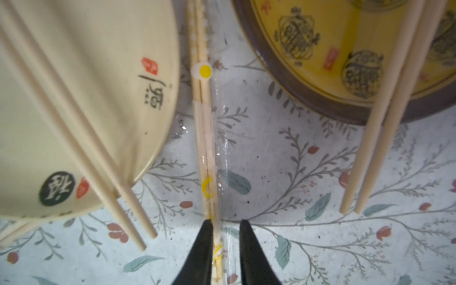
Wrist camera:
Prompt: If this photo were flipped left to right, which half would the part of the yellow plate at pixel (323, 44) appear in, right or left?
A. right
B. left
Response: B

Prompt: Gust hitting the cream plate at pixel (108, 43) on its outward-facing side: would it move left or right in the photo?
A. left
B. right
Response: B

